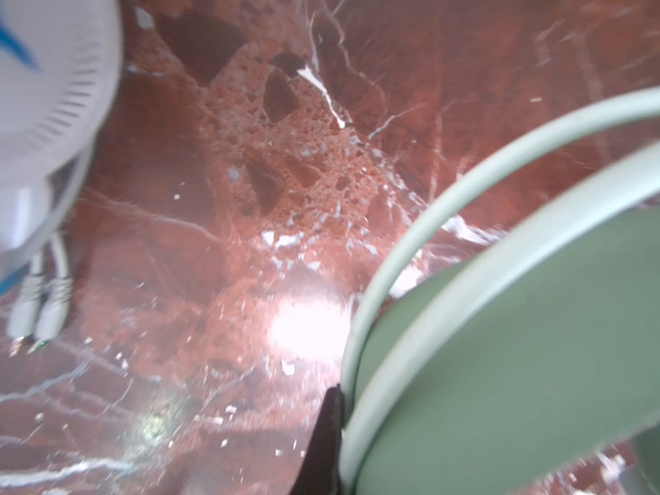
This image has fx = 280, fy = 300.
* **pixel column 111, row 468 depth value:** 18.0 cm
* **d(pixel column 130, row 265, pixel column 471, row 239):** 16.8 cm
* **point-to-point distance pixel column 483, row 129–pixel column 522, row 79:** 2.4 cm
* **distance pixel column 256, row 348 to pixel column 111, row 468:** 12.1 cm
* **pixel column 483, row 129/pixel column 256, row 348 closer to camera:** pixel column 483, row 129
